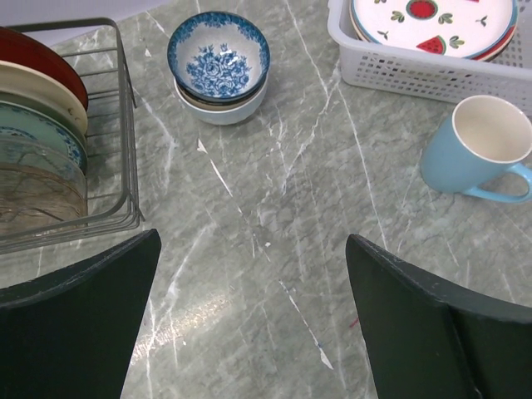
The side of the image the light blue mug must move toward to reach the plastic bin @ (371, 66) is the left.
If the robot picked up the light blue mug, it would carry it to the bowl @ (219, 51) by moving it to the left in the frame.
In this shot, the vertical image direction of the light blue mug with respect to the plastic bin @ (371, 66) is down.
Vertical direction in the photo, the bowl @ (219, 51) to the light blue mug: down.
